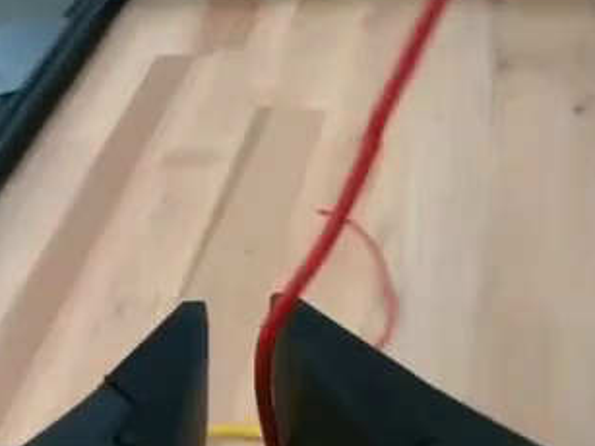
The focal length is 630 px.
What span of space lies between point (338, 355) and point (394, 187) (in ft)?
0.824

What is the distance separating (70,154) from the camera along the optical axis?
1.222 ft

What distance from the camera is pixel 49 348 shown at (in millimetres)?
288

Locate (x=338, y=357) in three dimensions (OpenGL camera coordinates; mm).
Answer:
(5, -17, -82)

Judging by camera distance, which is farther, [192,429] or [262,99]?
[262,99]

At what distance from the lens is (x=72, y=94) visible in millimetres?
411

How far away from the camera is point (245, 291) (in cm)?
29.8

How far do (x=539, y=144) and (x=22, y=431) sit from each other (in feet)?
0.928

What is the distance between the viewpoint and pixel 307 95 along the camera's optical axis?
1.245 feet

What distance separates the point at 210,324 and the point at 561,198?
0.564 feet

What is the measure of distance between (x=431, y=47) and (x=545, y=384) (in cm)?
21.5

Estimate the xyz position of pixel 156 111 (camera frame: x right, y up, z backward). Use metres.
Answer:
(-0.090, 0.071, -0.388)

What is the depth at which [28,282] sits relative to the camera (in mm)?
314

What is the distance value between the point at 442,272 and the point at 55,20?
1.882 metres

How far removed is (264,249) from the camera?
312mm

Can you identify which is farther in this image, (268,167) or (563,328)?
(268,167)

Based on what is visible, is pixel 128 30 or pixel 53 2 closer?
pixel 128 30

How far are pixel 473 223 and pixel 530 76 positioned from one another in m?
0.108

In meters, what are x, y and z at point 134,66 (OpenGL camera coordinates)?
(-0.113, 0.108, -0.421)

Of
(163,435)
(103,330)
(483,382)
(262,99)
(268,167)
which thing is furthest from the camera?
(262,99)

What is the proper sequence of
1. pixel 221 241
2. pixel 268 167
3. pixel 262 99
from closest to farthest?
pixel 221 241, pixel 268 167, pixel 262 99

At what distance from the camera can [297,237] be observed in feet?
1.034

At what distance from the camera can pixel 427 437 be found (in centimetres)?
6.4
